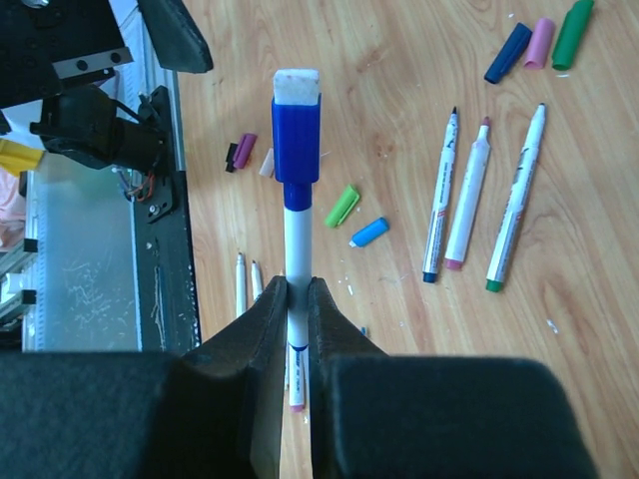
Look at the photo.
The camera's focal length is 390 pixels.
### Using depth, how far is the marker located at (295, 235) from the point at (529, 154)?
205 mm

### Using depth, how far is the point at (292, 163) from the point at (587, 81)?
244 mm

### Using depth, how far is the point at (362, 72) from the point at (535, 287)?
237 mm

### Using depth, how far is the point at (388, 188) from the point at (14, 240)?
1214 mm

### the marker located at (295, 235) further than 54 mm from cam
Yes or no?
yes

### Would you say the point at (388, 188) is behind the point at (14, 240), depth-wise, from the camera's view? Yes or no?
no

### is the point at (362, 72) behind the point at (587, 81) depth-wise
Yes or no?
yes

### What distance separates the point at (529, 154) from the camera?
255 mm

